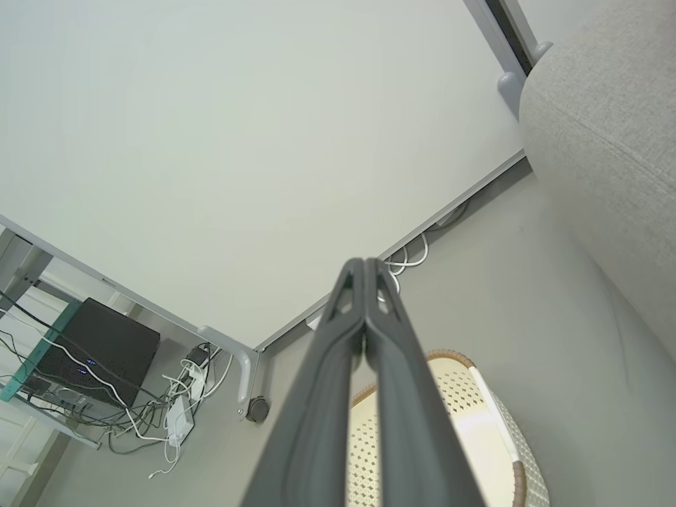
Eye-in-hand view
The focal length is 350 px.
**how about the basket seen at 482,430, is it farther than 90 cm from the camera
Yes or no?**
No

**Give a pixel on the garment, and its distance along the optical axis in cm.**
Garment not found

